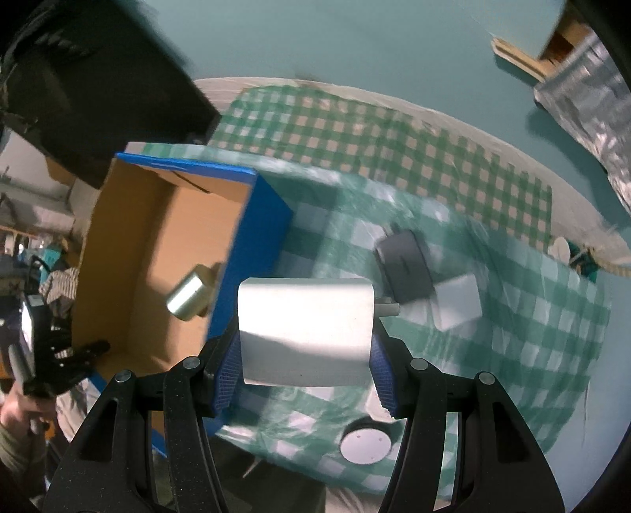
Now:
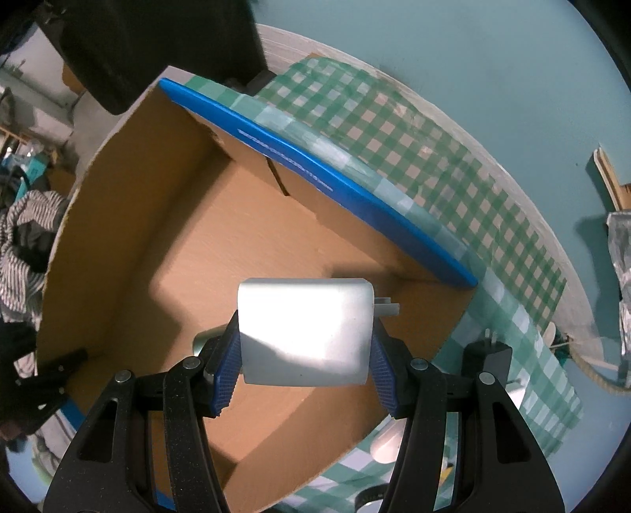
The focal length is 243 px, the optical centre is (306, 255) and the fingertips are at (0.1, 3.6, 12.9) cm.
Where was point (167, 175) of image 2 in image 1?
[141, 206]
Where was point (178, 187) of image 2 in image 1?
[151, 212]
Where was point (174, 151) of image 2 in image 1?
[140, 191]
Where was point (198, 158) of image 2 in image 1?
[157, 192]
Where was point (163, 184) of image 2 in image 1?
[140, 213]
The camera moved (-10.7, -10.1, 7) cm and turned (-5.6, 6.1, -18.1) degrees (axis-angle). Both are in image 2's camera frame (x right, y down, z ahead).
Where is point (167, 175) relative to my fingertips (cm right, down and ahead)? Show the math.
Match in image 1: (141, 206)
Lens distortion: too large to triangulate
Estimated depth ≈ 17.6 cm
Right of the camera ≈ -11.9 cm
Down from the camera ≈ -6.9 cm
From the fingertips = (right, down, depth) - fingertips = (-11.9, -6.9, 17.6) - (0.1, 3.6, 12.9) = (-12.0, -10.5, 4.7) cm
Would the fingertips close on that exact spot? no
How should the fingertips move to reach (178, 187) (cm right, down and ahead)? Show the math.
Match in image 1: (151, 212)
Lens distortion: too large to triangulate
Estimated depth ≈ 19.8 cm
Right of the camera ≈ -11.9 cm
Down from the camera ≈ -6.3 cm
From the fingertips = (right, down, depth) - fingertips = (-11.9, -6.3, 19.8) - (0.1, 3.6, 12.9) = (-12.0, -9.9, 6.9) cm
Would the fingertips close on that exact spot? no
